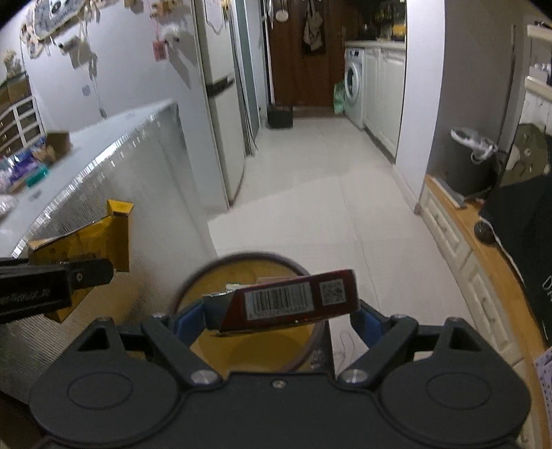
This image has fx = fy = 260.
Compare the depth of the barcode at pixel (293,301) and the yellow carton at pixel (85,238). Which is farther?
the yellow carton
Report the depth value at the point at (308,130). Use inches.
91.8 inches
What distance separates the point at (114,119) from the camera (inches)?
19.5 inches
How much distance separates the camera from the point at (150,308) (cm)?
39.6 centimeters
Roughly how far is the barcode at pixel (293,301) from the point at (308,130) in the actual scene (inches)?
97.6 inches
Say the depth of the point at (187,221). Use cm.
56.3 centimeters
